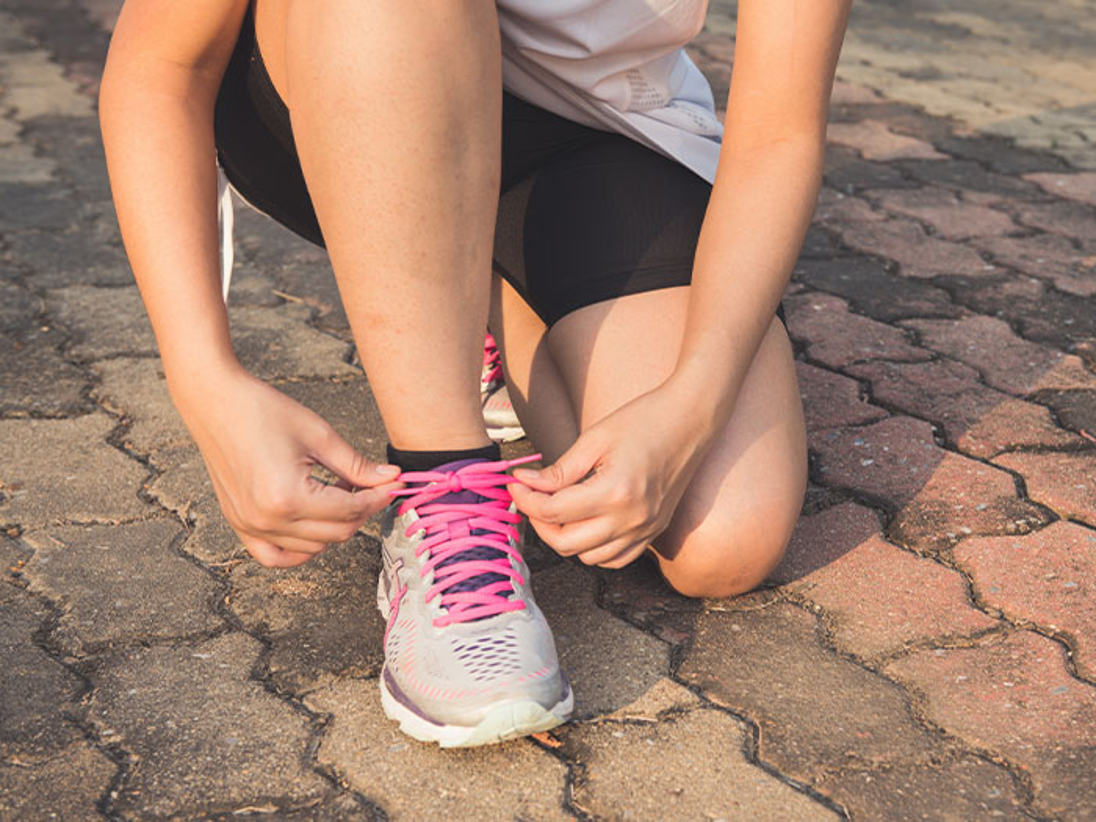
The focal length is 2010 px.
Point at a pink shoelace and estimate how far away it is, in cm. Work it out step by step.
Position in the image: (467, 536)
Opposite edges: (457, 468), (476, 619)
Span in the image = sqrt((476 - 457)**2 + (619 - 468)**2) = 152 px
Physical span ~ 9.1 cm
Distance from the camera = focal length * physical span / span in the image = 2010 * 9.1 / 152 = 120.3 cm
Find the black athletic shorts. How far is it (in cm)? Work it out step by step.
Position in the image: (545, 194)
Opposite edges: (216, 124), (695, 241)
Span in the image = sqrt((695 - 216)**2 + (241 - 124)**2) = 493 px
Physical span ~ 34.5 cm
Distance from the camera = focal length * physical span / span in the image = 2010 * 34.5 / 493 = 140.7 cm
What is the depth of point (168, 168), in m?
1.279
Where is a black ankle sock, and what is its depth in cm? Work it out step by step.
Position in the image: (439, 457)
Opposite edges: (389, 461), (501, 453)
Span in the image = sqrt((501 - 389)**2 + (461 - 453)**2) = 112 px
Physical span ~ 6.8 cm
Distance from the camera = focal length * physical span / span in the image = 2010 * 6.8 / 112 = 122.0 cm
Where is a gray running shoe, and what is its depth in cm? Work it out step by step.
Position in the image: (462, 616)
Opposite edges: (440, 468), (484, 744)
Span in the image = sqrt((484 - 440)**2 + (744 - 468)**2) = 279 px
Physical span ~ 16.4 cm
Distance from the camera = focal length * physical span / span in the image = 2010 * 16.4 / 279 = 118.2 cm
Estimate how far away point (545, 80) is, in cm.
138.7
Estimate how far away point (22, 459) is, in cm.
150.3
